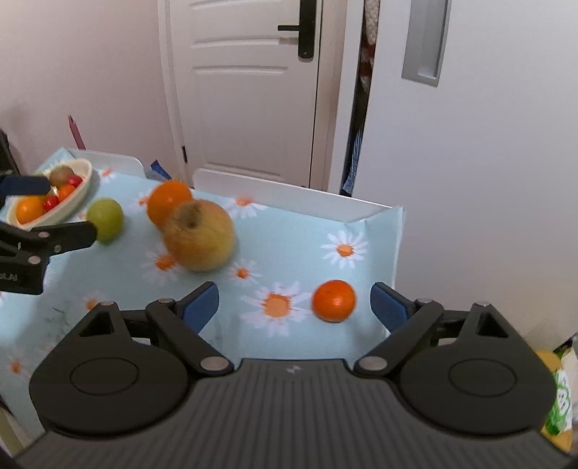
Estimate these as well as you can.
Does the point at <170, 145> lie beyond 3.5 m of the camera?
no
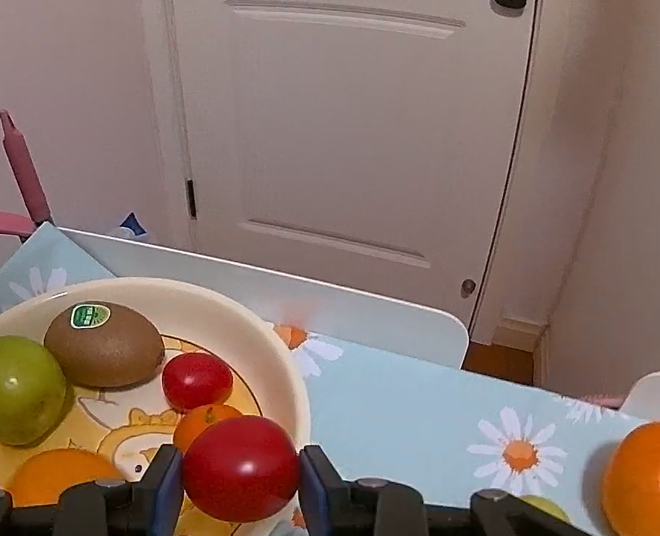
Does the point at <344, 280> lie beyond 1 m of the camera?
yes
